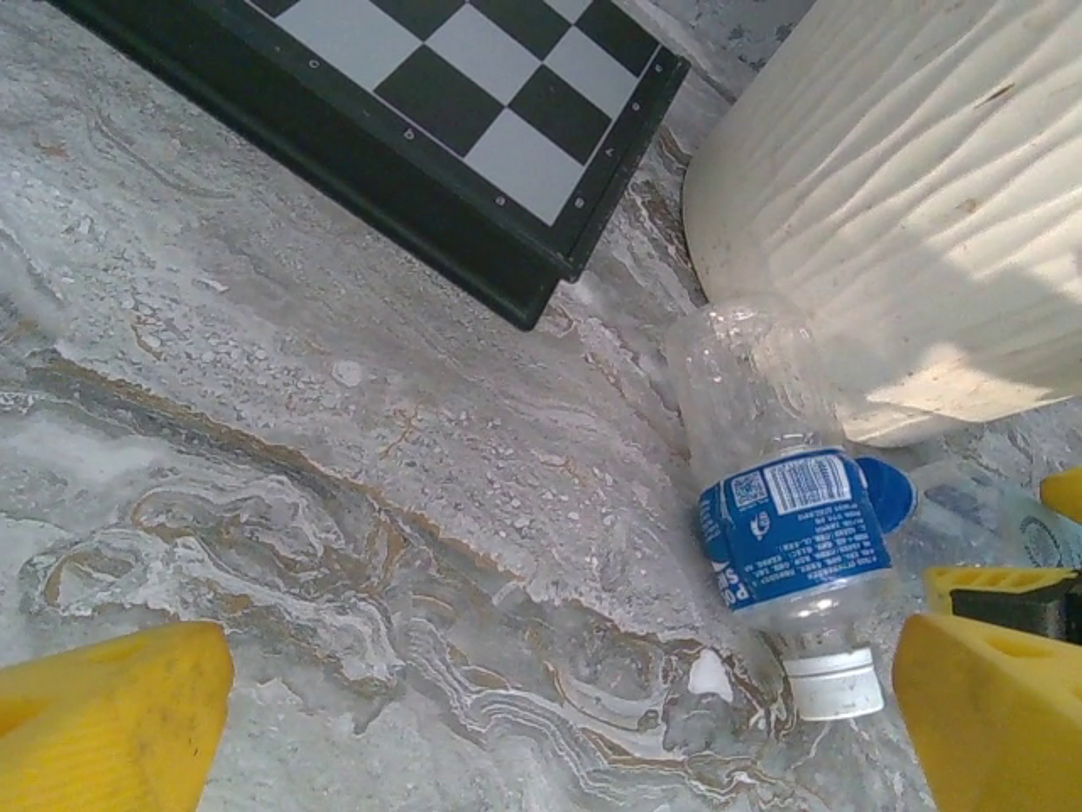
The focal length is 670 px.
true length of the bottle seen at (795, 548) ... 16 cm
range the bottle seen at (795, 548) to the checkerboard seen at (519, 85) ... 21 cm
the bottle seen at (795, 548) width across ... 6 cm
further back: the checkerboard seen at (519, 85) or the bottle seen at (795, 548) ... the checkerboard
